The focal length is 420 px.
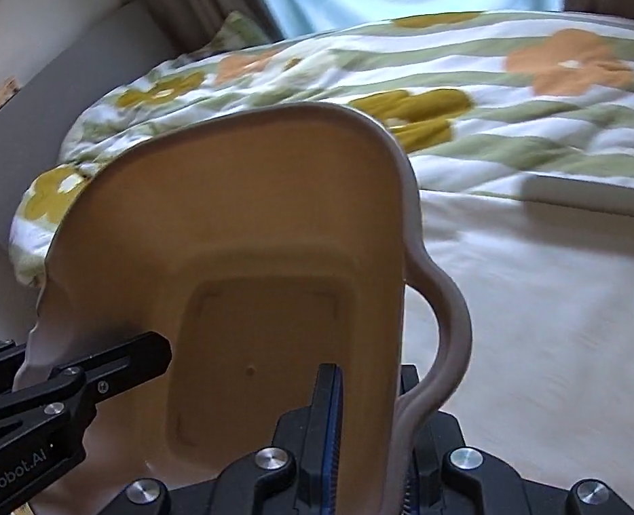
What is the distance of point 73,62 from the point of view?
1.177 metres

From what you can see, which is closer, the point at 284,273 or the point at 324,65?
the point at 284,273

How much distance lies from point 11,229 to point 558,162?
130.3cm

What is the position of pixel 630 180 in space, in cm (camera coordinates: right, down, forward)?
(45.7, -12.0, 48.2)

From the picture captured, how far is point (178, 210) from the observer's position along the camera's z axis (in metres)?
0.163

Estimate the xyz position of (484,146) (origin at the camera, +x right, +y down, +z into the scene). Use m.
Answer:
(0.263, -0.180, 0.612)

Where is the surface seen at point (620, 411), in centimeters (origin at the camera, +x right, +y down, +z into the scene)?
(18.1, 9.3, 18.9)

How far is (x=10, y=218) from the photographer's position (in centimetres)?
102.8

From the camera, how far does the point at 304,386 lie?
148 millimetres

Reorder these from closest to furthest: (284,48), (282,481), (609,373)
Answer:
(282,481), (609,373), (284,48)

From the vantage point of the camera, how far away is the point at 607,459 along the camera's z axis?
0.580 feet

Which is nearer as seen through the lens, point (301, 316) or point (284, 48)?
point (301, 316)

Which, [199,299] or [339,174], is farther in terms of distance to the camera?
[199,299]

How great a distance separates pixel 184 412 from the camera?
6.57 inches

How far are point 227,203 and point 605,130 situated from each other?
2.245 ft

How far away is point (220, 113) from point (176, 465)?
3.280ft

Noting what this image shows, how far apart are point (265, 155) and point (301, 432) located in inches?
3.52

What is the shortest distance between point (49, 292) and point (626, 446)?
30.6 cm

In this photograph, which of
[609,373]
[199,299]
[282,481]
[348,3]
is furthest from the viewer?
[348,3]

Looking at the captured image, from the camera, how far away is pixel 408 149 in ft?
2.236

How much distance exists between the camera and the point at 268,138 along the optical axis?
132 mm

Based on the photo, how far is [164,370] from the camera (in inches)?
6.66

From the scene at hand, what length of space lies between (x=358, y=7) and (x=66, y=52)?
3.471ft
